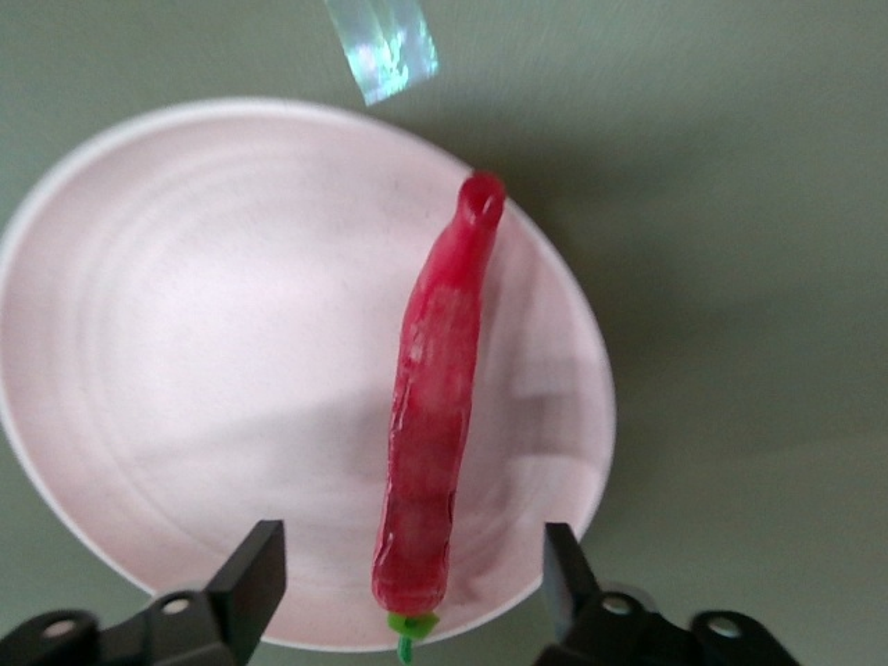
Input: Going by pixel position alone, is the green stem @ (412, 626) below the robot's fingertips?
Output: yes
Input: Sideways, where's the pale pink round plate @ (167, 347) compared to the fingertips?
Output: 8.5 cm to the left
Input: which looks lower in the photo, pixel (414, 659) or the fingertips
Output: pixel (414, 659)
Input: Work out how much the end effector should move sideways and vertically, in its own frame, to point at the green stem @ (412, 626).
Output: 0.3 cm to the left, then 4.5 cm down
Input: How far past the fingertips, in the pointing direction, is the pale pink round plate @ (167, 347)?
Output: 2.1 cm
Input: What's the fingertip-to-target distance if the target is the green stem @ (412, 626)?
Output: 5.2 cm
